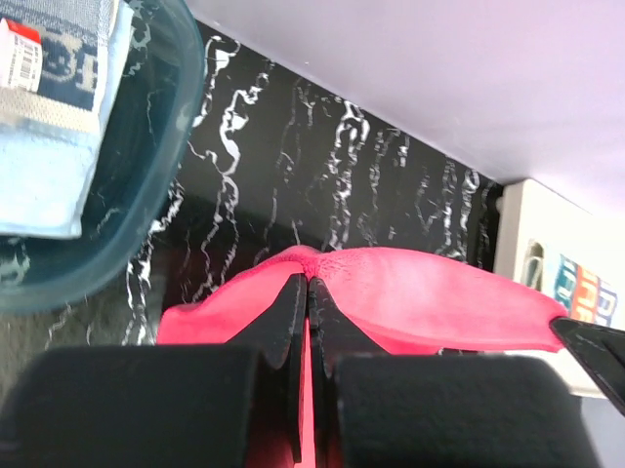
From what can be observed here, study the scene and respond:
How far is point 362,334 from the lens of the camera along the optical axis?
0.087m

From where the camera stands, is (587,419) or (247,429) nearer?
(247,429)

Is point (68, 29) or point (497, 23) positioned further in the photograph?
point (497, 23)

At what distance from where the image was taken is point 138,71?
1.073 ft

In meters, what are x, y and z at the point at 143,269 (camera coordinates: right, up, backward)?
(-0.147, -0.027, -0.325)

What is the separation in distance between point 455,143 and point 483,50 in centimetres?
18.0

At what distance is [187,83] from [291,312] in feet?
0.776

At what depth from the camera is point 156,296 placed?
33.0 cm

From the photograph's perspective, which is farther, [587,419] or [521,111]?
[587,419]

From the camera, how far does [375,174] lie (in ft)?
1.498

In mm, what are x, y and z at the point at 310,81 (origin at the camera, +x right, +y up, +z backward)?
(-4, 171, -415)

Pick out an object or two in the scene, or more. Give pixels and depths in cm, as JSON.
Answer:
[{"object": "basket", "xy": [164, 185], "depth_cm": 26.0}]

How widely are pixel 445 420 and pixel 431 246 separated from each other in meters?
0.490

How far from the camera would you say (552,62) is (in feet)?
1.035

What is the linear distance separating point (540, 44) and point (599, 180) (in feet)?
0.985

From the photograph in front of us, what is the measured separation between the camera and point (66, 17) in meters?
0.237

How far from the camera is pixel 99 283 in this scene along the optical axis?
23.9 centimetres

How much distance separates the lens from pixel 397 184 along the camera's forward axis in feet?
1.556
